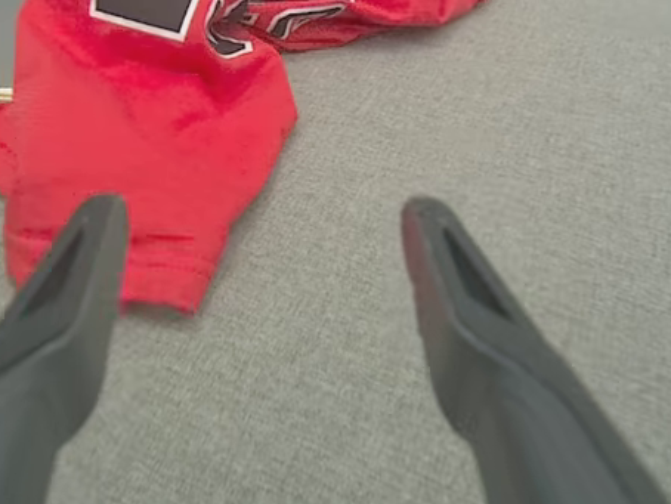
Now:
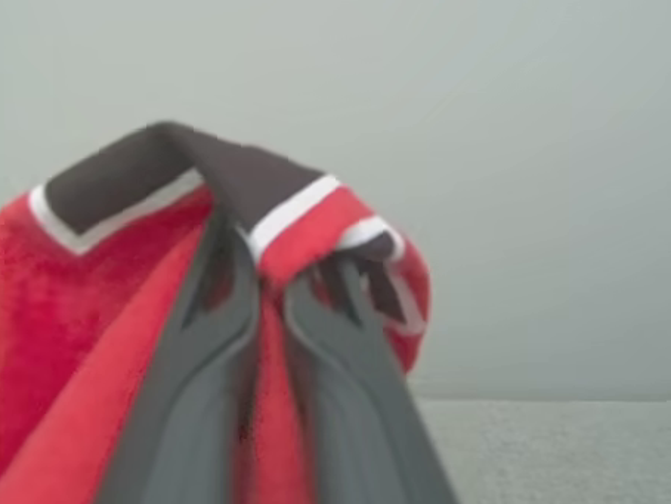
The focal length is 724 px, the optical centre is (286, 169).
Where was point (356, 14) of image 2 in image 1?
out of view
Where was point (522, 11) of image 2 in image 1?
out of view
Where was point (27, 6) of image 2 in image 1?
out of view
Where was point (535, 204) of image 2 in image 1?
out of view
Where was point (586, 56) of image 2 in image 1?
out of view
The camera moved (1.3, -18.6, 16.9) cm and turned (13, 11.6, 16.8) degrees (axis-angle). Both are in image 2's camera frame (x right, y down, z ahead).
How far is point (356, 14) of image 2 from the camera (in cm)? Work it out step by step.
Same point in image 1: out of view, so can't triangulate
Depth by eye ≈ 54.5 cm
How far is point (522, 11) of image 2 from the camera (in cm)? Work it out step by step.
Same point in image 1: out of view, so can't triangulate
Depth by eye ≈ 52.7 cm
